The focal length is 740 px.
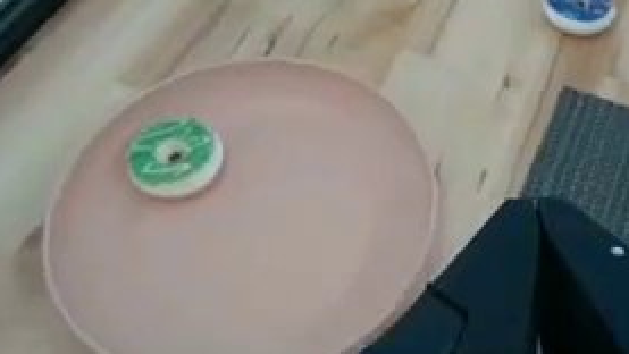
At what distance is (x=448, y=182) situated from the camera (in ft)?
1.361

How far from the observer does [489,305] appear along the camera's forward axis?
7.1 cm

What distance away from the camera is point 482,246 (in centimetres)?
8.6

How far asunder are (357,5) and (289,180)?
5.94 inches

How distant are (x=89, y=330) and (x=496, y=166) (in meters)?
0.221

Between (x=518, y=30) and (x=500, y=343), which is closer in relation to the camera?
(x=500, y=343)

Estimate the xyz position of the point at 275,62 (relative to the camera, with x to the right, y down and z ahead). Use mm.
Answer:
(-21, -68, 446)

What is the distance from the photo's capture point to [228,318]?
379mm

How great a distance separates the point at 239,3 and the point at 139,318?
0.231 m

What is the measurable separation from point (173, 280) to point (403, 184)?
124 millimetres

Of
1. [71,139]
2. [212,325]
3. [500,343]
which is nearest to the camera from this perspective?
[500,343]

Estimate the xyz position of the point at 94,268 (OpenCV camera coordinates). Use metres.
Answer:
(-0.104, 0.044, 0.394)

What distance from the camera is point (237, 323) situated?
37.7 centimetres

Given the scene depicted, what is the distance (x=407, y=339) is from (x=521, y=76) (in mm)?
415

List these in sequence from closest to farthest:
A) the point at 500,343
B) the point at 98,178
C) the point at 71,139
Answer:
the point at 500,343 < the point at 98,178 < the point at 71,139

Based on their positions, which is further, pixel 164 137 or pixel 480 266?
pixel 164 137

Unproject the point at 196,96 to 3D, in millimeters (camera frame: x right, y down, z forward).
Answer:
(-66, -48, 449)

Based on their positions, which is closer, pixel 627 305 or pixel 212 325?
pixel 627 305

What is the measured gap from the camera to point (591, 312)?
0.231 ft

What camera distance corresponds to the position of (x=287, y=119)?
444mm

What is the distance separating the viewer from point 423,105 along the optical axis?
450 mm

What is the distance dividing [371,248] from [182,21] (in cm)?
21.8

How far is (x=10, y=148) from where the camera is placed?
461 mm
